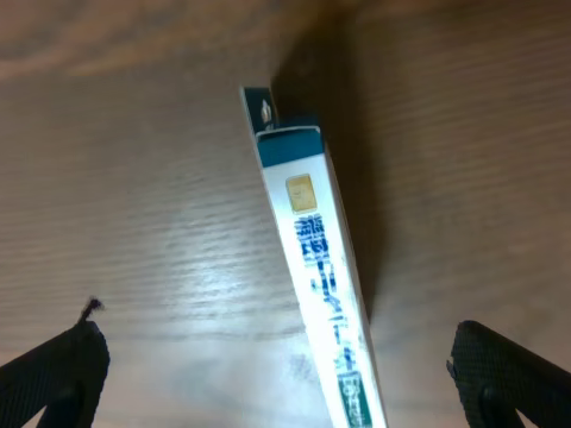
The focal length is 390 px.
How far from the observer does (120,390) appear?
263 mm

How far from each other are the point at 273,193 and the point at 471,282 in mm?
139

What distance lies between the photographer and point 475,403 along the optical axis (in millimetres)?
86

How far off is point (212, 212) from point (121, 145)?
0.061m

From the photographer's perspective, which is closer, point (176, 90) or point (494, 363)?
point (494, 363)

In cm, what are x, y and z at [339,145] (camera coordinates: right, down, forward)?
(2.7, -3.4, 19.2)

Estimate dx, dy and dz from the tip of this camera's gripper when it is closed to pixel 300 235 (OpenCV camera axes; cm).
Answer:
(0.7, -2.7, 3.2)

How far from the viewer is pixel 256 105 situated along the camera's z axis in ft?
0.434

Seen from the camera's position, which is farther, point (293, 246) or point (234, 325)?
point (234, 325)

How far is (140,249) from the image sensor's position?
22.5 centimetres

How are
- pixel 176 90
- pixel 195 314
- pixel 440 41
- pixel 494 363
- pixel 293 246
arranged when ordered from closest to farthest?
1. pixel 494 363
2. pixel 293 246
3. pixel 440 41
4. pixel 176 90
5. pixel 195 314

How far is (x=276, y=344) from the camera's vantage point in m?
0.234

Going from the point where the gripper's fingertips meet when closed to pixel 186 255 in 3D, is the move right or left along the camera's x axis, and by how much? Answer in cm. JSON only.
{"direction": "left", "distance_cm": 5.5}

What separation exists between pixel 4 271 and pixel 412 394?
0.268 m

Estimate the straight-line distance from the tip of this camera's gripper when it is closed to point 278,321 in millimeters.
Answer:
137

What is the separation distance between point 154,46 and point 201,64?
25 millimetres

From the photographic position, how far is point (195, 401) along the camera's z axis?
0.843 ft

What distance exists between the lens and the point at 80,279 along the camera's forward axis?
23.8 centimetres

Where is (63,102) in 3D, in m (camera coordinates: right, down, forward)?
(-0.119, -0.060, 0.203)

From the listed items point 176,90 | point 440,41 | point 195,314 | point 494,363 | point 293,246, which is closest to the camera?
point 494,363

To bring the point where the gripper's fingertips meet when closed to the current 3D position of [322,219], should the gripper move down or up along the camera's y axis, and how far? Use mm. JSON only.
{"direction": "up", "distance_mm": 33}

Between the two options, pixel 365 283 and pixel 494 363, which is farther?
pixel 365 283

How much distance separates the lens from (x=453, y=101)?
0.180 meters

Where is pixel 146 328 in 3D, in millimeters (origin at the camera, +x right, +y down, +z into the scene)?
(-88, 73, 243)

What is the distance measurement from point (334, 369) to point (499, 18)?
16.2 centimetres

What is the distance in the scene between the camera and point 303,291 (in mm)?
133

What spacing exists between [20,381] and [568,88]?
21.9 cm
